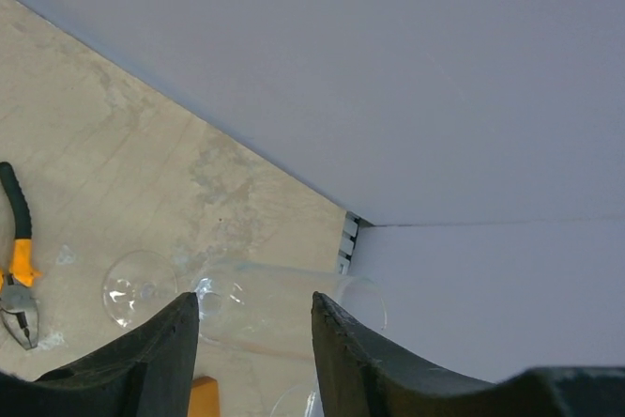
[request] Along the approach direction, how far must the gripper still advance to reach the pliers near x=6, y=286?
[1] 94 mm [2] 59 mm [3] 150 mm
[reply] [1]
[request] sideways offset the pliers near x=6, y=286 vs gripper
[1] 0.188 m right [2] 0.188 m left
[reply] [2]
